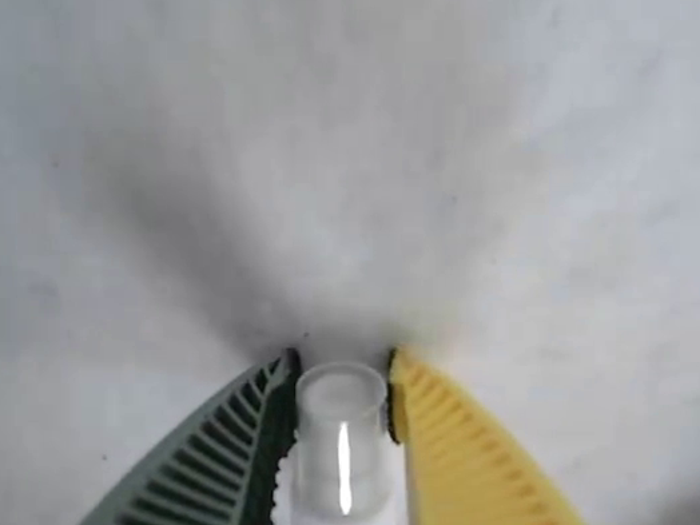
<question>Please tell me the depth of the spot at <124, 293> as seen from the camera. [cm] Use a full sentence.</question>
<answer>Seen from the camera, the spot at <124, 293> lies at a depth of 13.4 cm.</answer>
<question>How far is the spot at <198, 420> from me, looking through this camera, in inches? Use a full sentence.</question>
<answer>In camera coordinates, the spot at <198, 420> has a depth of 4.1 in.</answer>
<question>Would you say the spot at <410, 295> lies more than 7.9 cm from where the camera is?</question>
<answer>yes</answer>
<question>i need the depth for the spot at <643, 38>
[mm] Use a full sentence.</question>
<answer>Relative to the camera, the spot at <643, 38> sits at a depth of 97 mm.</answer>
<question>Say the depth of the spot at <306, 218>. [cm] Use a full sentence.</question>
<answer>Seen from the camera, the spot at <306, 218> lies at a depth of 11.9 cm.</answer>
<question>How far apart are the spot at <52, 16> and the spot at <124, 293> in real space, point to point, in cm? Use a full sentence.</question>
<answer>In the real scene, the spot at <52, 16> and the spot at <124, 293> are separated by 5.8 cm, point to point.</answer>
